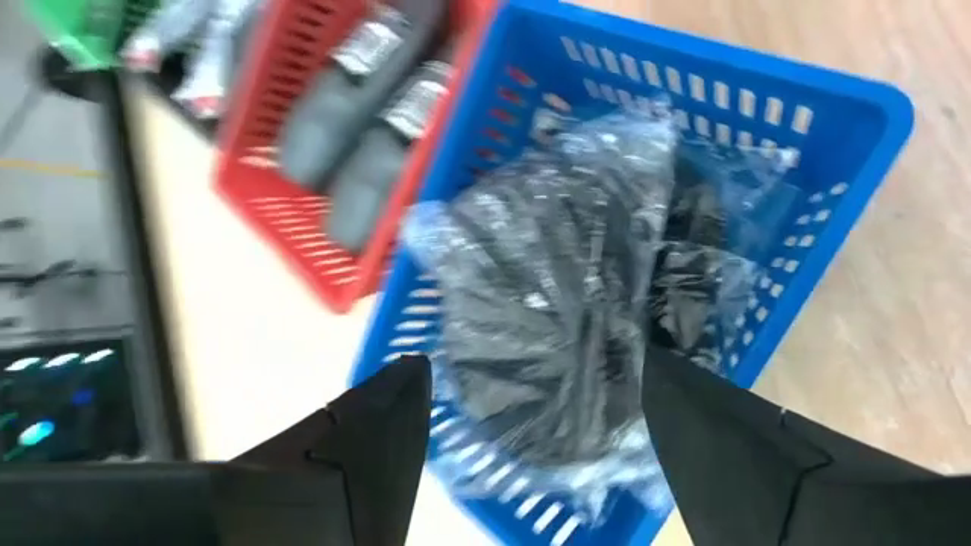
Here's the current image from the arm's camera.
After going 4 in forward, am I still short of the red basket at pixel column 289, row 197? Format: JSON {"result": true}
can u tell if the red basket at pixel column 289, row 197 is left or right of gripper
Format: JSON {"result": "left"}
